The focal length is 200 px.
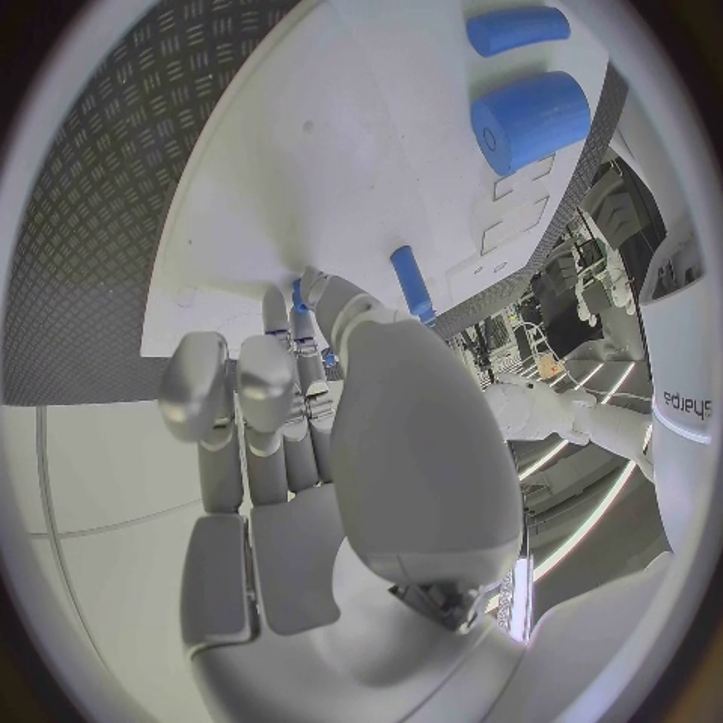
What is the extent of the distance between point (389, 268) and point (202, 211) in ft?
0.479

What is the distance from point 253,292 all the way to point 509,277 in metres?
0.439

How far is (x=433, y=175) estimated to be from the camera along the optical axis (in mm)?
97

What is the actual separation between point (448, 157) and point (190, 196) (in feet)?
0.440

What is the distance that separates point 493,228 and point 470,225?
0.020 meters

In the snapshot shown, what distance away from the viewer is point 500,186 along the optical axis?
101 mm

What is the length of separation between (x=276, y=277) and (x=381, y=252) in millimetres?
82

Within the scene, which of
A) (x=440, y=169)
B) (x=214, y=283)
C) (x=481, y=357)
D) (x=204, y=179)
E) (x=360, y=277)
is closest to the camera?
(x=204, y=179)

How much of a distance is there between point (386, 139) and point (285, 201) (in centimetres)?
5.6

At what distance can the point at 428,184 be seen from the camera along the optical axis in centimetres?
10.2

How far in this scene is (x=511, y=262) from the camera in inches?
9.70

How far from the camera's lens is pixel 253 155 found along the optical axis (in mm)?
63

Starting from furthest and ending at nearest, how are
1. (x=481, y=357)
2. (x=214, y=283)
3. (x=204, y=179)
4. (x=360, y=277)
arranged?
(x=481, y=357) → (x=360, y=277) → (x=214, y=283) → (x=204, y=179)

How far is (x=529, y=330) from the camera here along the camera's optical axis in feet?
7.413

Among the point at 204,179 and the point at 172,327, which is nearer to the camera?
the point at 204,179

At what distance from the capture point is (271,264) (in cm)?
12.2

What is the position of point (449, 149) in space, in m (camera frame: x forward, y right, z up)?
(0.082, 0.053, 0.094)

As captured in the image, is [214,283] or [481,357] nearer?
[214,283]

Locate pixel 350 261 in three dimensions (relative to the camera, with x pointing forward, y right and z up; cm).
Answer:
(14.8, -0.3, 6.1)

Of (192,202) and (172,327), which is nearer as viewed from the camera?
(192,202)

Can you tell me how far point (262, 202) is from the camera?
8.4 centimetres

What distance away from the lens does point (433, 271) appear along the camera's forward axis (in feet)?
0.659

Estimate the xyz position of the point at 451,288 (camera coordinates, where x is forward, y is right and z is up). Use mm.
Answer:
(257, 135, 81)
